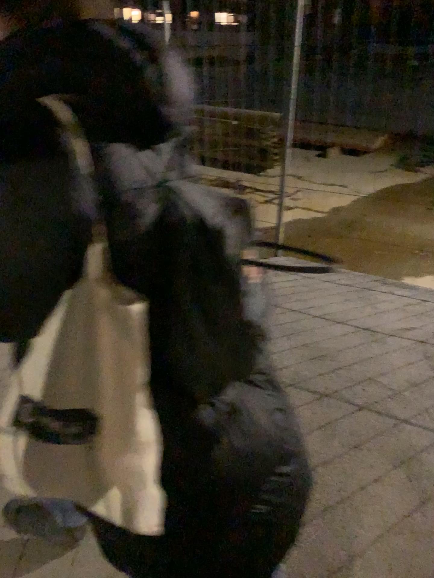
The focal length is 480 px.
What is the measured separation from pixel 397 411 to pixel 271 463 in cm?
121

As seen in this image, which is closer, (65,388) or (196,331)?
(65,388)

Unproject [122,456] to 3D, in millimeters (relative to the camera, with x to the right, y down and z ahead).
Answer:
(-143, 264, 731)

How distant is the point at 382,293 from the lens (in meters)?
2.93

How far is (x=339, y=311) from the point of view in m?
2.75

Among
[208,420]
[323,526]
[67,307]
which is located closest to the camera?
[67,307]

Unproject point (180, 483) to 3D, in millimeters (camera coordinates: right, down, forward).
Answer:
(-65, 368, 881)

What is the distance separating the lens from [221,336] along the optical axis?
0.86m

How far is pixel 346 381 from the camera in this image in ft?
7.14

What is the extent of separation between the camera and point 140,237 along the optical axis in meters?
0.75

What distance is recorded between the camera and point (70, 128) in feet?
2.19

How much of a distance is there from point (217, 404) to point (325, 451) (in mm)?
1051

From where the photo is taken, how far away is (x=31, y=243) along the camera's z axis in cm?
66

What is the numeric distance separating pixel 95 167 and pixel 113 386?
0.32m

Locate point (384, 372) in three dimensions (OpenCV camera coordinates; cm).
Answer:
(78, 42, 222)

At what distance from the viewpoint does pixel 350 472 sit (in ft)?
5.60

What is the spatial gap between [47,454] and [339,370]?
173 cm

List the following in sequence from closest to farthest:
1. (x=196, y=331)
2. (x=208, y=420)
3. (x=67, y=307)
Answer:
(x=67, y=307) → (x=196, y=331) → (x=208, y=420)

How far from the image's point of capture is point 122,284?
74 centimetres

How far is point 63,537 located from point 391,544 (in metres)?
1.00

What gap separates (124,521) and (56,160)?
0.58m

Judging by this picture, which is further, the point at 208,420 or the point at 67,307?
the point at 208,420
